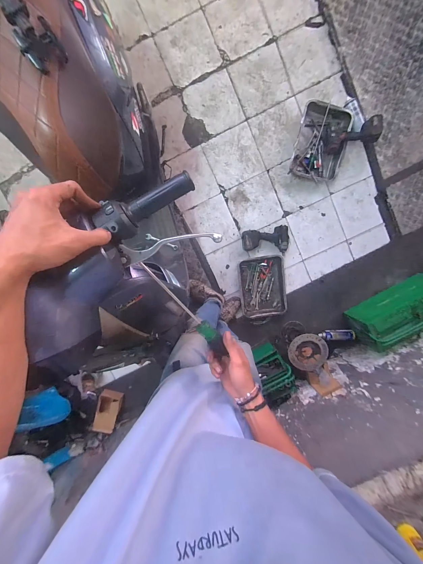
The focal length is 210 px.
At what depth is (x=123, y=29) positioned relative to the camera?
1167 mm

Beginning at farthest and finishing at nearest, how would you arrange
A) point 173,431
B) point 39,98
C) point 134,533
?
point 39,98, point 173,431, point 134,533

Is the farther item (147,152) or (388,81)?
(388,81)

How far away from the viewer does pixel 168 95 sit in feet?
4.032

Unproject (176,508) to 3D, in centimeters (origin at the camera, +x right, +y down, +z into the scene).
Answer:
(-3.9, 25.4, 23.9)

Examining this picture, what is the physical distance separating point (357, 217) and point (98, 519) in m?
1.656

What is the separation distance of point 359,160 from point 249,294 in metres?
1.036

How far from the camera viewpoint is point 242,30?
117.0 cm

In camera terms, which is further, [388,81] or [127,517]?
[388,81]

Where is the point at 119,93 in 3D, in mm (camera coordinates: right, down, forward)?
(-300, -613, 696)

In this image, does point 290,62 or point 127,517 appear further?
point 290,62

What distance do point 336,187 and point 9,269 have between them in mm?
1568

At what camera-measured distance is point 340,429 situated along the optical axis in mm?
1071

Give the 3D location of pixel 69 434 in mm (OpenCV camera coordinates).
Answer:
(-992, 1067, 1496)

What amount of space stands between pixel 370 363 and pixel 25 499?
5.385 ft

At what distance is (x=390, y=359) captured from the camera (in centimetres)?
126.6

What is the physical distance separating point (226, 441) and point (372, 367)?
4.419 ft

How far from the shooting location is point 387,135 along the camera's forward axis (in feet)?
4.074

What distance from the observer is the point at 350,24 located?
1172 millimetres

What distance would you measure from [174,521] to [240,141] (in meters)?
1.500

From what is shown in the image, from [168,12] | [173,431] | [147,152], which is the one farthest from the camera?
[168,12]

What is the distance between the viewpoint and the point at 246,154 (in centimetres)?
127.6

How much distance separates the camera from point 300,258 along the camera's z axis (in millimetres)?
1378
